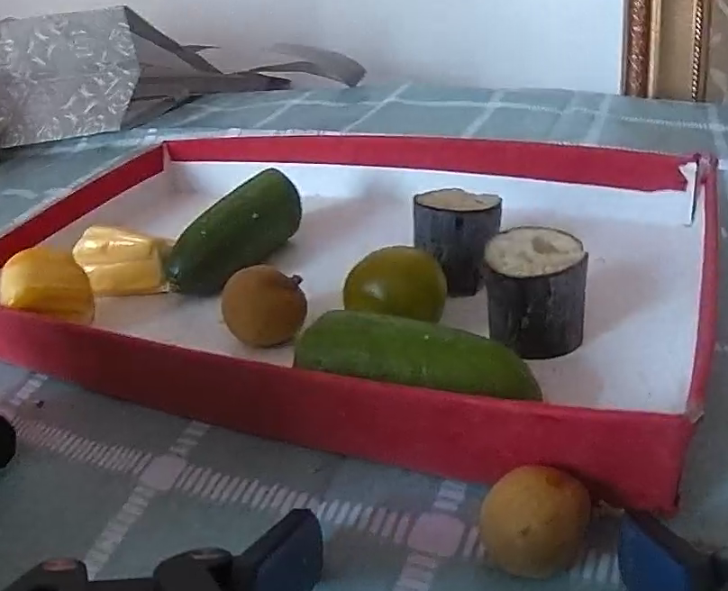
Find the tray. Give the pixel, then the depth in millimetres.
(347, 410), 178 millimeters

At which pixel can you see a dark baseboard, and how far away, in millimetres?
This image doesn't seem to have a dark baseboard in it.

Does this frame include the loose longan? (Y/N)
Y

